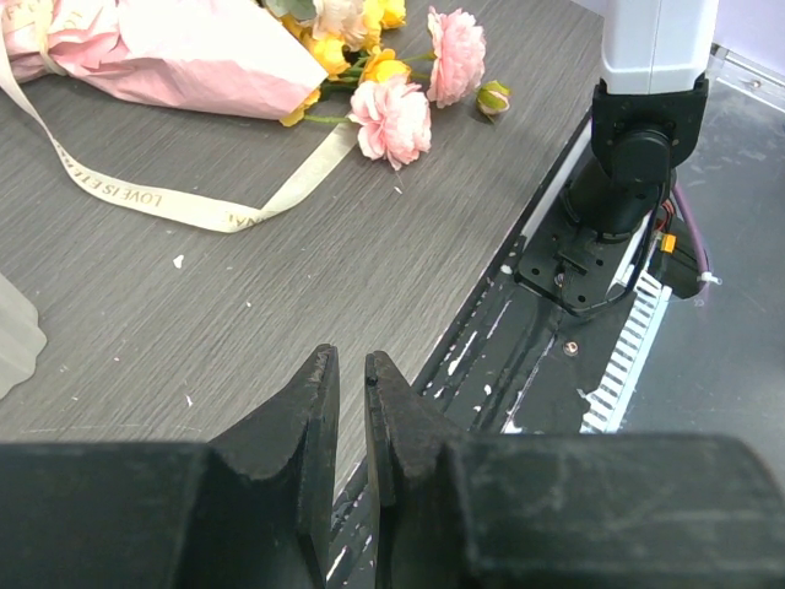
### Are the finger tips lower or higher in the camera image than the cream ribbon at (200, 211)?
lower

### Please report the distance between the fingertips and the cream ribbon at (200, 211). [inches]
11.4 in

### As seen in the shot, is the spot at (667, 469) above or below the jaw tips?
below

